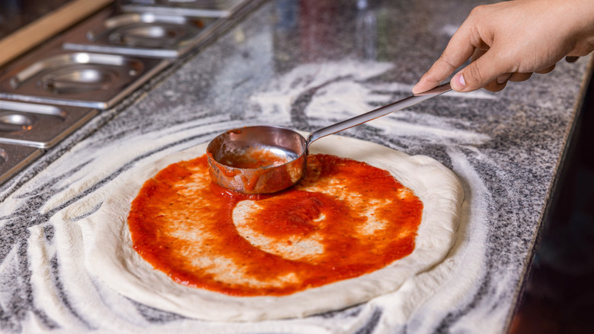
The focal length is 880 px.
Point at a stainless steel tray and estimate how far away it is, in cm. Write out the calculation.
Location: (142, 33)
Edges: (63, 44), (218, 23)
Span in the image = √((218 - 63)² + (44 - 23)²) = 156 px
Physical span ≈ 19.2 cm
Distance = focal length · physical span / span in the image = 880 · 19.2 / 156 = 108.3 cm
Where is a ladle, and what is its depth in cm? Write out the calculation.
Location: (279, 151)
Edges: (211, 174), (451, 87)
Span in the image = √((451 - 211)² + (174 - 87)²) = 255 px
Physical span ≈ 21.9 cm
Distance = focal length · physical span / span in the image = 880 · 21.9 / 255 = 75.6 cm
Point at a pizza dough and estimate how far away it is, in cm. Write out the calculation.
Location: (298, 303)
Edges: (91, 270), (457, 215)
Span in the image = √((457 - 91)² + (270 - 215)²) = 370 px
Physical span ≈ 27.1 cm
Distance = focal length · physical span / span in the image = 880 · 27.1 / 370 = 64.5 cm
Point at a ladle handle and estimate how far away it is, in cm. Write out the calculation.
Location: (377, 113)
Edges: (307, 139), (450, 87)
Span in the image = √((450 - 307)² + (139 - 87)²) = 152 px
Physical span ≈ 12.4 cm
Distance = focal length · physical span / span in the image = 880 · 12.4 / 152 = 71.8 cm
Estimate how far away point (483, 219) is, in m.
0.694
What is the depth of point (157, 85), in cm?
93.1
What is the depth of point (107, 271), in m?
0.636
